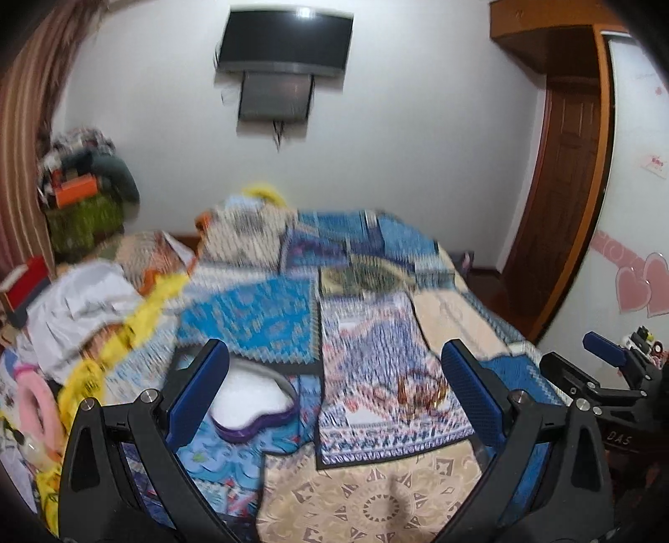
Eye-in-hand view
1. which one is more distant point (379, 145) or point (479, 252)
point (479, 252)
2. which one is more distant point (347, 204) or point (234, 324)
point (347, 204)
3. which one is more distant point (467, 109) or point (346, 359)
point (467, 109)
